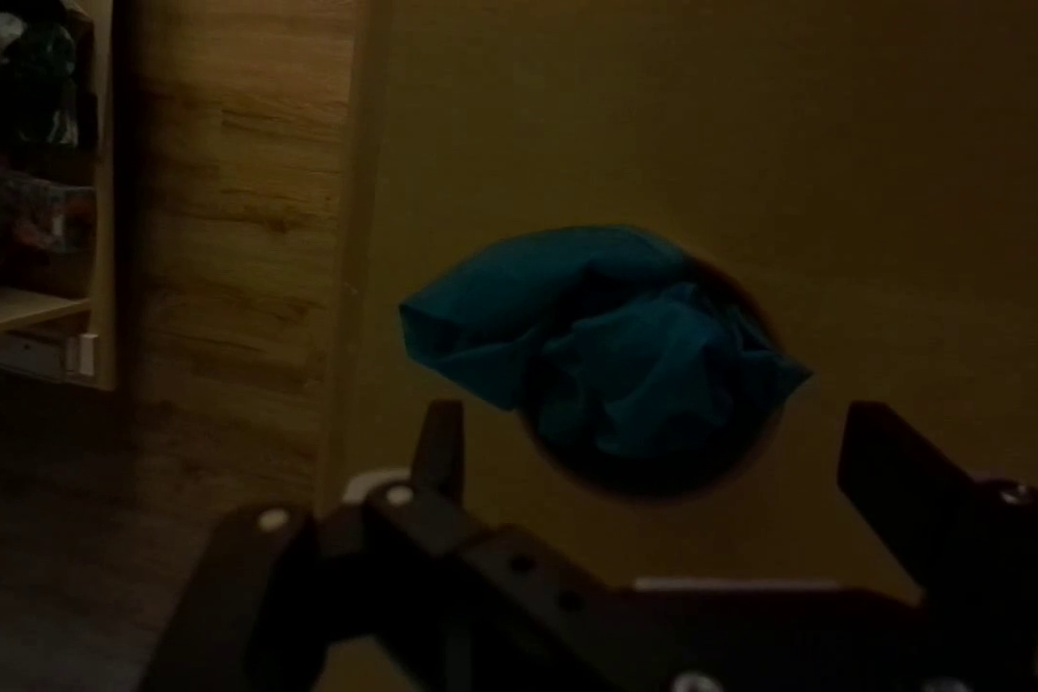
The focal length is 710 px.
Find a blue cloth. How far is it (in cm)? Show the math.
Position in the image: (571, 325)
Edge pixels: (472, 256), (733, 423)
Span in pixels = √((733 - 472)² + (423 - 256)²) = 310 px
True span ≈ 11.8 cm
Distance from the camera = focal length × true span / span in pixels = 710 × 11.8 / 310 = 27.0 cm
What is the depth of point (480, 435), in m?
0.427
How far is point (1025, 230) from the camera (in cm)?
34.8
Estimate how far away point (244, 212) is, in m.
1.233
